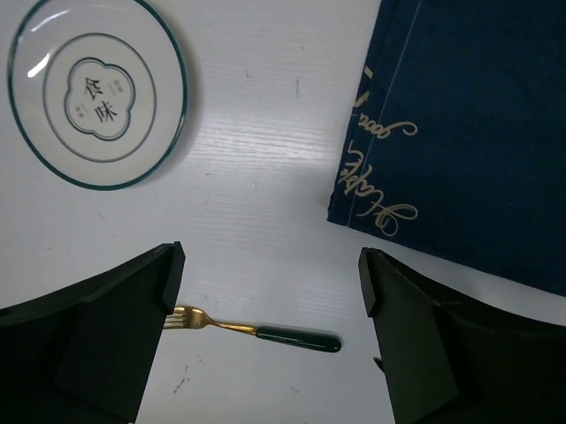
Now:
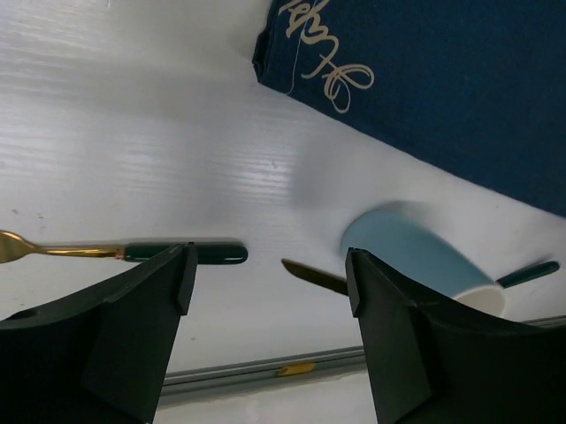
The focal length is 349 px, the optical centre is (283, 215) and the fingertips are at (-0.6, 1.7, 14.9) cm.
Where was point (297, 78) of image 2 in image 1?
[353, 216]
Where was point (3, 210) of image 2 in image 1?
[200, 296]
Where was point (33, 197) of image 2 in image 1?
[214, 289]
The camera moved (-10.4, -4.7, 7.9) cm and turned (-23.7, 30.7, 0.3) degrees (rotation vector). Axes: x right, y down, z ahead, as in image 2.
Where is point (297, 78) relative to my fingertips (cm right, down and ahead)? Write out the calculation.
Match in image 1: (353, 216)
Lens distortion: small
Corrected for the turn = (353, 216) rotated by (23.7, -30.7, -0.3) degrees = (154, 56)
Parallax in x = 154 - 297 = -143 px
Pixels from centre = 154 - 283 = -129 px
Depth = (focal length · move right - pixels from centre · move ahead) / parallax = (349 · (-10.4) - (-129) · 7.9) / (-143) = (-3629.6 - (-1019.1)) / (-143) = -2610.5 / (-143) = 18.3 cm
Right of the camera = (x - centre x) · depth / focal length = (297 - 283) · 18.3 / 349 = 0.7 cm
Down from the camera = (y - centre y) · depth / focal length = (78 - 215) · 18.3 / 349 = -7.2 cm
Offset = (right, down, depth) - fingertips = (0.7, -7.2, 18.3) - (-0.6, 1.7, 14.9) = (1.3, -8.9, 3.4) cm
If I closed now, would that point be between the fingertips? no
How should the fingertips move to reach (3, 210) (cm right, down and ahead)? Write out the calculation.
Match in image 1: (200, 296)
Lens distortion: small
Corrected for the turn = (200, 296) rotated by (23.7, -30.7, -0.3) degrees = (-54, 149)
Parallax in y = 149 - 210 = -61 px
Pixels from centre = 149 - 215 = -66 px
Depth = (focal length · move down - pixels from centre · move ahead) / parallax = (349 · (-4.7) - (-66) · 7.9) / (-61) = (-1640.3 - (-521.4)) / (-61) = -1118.9 / (-61) = 18.3 cm
Right of the camera ≈ -14.9 cm
Down from the camera ≈ -0.2 cm
Offset = (right, down, depth) - fingertips = (-14.9, -0.2, 18.3) - (-0.6, 1.7, 14.9) = (-14.3, -1.9, 3.4) cm
If I closed now, would that point be between the fingertips? no
